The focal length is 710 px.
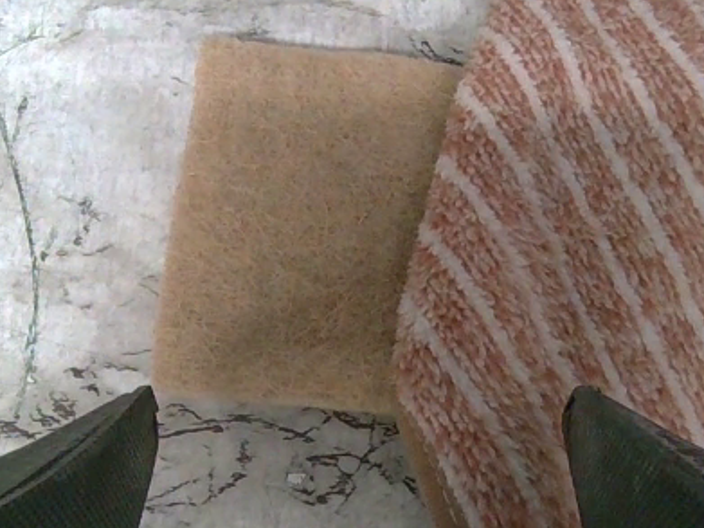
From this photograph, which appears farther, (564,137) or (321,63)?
(321,63)

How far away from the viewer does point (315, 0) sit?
0.219 metres

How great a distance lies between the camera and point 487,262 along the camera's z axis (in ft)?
0.527

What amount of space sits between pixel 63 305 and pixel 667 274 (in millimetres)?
152

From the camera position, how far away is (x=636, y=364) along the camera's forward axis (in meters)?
0.156

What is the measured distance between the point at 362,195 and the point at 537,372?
0.215 ft

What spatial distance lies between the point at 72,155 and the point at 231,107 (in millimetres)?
47

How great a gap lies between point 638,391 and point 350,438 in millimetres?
70

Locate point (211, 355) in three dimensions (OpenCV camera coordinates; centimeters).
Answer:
(-3.5, 2.3, 17.6)

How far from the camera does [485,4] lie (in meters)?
0.219

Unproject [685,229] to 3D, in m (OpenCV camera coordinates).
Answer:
(0.078, -0.008, 0.164)

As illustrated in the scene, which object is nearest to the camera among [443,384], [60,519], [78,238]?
[60,519]

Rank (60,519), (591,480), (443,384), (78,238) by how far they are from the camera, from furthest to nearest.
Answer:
(78,238), (443,384), (591,480), (60,519)

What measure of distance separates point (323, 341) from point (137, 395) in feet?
0.167

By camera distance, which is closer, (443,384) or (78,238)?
(443,384)

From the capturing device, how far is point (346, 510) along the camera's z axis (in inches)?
6.70

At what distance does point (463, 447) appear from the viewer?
14.5cm

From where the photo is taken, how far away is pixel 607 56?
17.9cm

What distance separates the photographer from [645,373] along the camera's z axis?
15.5 centimetres

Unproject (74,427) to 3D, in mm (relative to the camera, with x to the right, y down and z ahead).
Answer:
(-46, 27, 117)

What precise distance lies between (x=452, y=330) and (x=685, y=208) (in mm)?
63

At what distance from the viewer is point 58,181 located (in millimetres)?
200

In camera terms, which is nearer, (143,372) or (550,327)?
(550,327)
